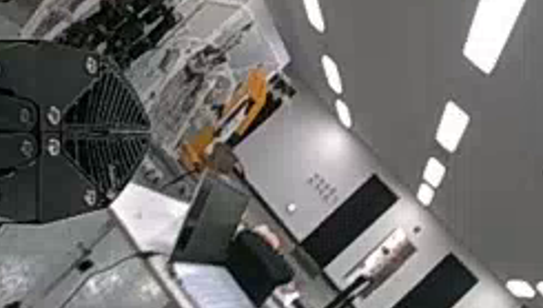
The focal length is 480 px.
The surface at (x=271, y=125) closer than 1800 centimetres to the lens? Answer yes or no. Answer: yes
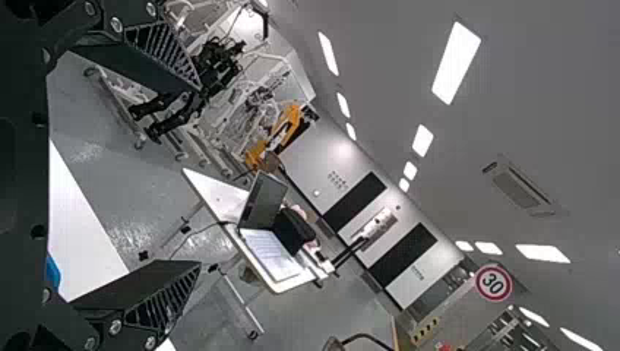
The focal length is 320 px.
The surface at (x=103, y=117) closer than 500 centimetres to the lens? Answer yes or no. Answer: yes
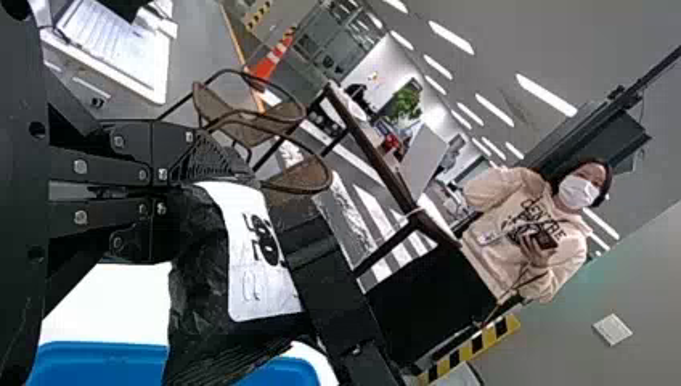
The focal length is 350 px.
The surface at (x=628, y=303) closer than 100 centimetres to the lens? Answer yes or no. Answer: no
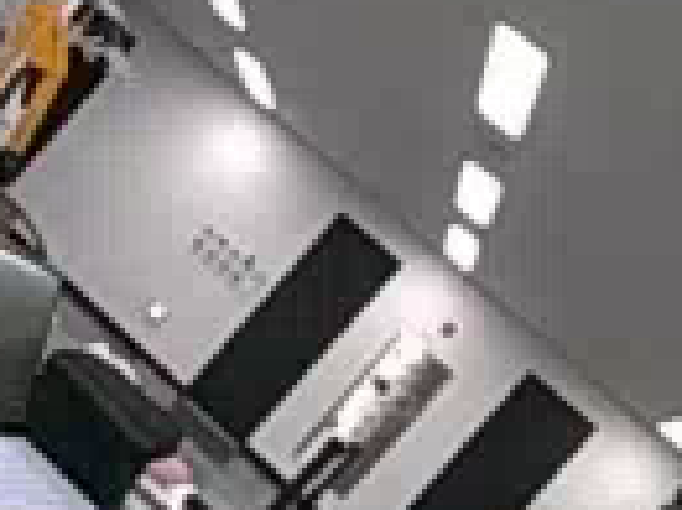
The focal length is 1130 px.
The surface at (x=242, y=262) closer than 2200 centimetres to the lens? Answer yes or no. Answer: yes
